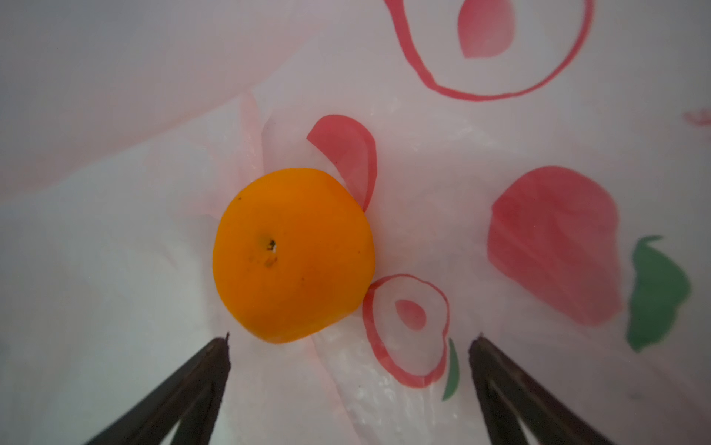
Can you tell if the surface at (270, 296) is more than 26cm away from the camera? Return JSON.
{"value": false}
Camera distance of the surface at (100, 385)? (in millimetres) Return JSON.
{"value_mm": 238}
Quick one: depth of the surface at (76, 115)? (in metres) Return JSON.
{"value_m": 0.309}
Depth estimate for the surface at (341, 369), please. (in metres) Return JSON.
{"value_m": 0.134}
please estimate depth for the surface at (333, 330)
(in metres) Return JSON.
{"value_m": 0.139}
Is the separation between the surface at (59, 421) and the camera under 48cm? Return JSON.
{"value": true}
